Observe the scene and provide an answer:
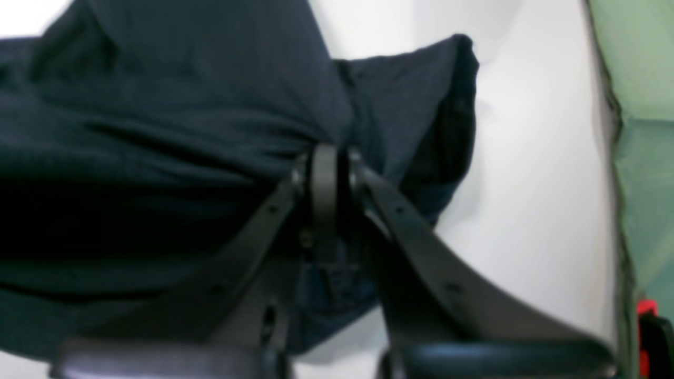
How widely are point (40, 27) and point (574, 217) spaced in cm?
37.9

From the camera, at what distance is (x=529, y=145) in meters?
0.220

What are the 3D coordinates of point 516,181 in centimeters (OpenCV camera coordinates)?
(13.4, -0.6, 21.4)

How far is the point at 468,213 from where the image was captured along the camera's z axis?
0.203m

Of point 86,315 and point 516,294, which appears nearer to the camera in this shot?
point 86,315

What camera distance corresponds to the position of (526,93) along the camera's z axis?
0.226m

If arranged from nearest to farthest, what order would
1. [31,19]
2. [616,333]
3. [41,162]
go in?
[41,162], [31,19], [616,333]

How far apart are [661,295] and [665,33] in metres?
0.237

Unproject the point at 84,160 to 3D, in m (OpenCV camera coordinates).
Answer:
(-0.117, -0.014, 0.132)

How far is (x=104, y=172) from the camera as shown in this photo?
0.134m

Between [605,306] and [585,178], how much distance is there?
9.9 cm

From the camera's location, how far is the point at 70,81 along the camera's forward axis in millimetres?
138

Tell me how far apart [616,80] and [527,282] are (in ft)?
0.623

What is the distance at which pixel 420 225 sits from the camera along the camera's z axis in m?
0.076

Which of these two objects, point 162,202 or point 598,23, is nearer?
point 162,202

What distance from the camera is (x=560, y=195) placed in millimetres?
220

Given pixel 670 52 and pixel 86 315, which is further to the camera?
pixel 670 52

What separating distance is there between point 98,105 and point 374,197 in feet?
0.472

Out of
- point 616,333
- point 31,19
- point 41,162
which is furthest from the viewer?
point 616,333

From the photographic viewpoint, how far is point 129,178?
13.6 cm

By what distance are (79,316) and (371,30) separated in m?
0.241

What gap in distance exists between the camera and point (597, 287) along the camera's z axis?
21.6 centimetres

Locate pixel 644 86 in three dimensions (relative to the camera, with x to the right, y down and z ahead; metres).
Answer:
(0.265, -0.090, 0.244)
